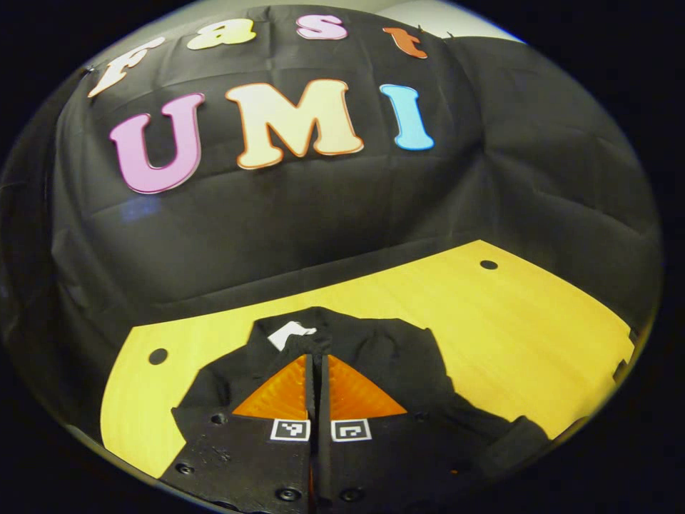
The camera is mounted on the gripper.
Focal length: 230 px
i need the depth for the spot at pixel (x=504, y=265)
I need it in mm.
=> Roughly 477 millimetres
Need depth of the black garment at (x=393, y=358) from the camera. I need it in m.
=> Roughly 0.263 metres
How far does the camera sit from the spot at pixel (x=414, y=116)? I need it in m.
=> Roughly 0.598 metres
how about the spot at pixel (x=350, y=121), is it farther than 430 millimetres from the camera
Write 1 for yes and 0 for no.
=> 1
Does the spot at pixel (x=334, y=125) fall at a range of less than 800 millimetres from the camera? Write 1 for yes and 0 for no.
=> 1
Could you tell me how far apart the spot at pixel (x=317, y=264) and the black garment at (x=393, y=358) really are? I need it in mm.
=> Roughly 436 millimetres
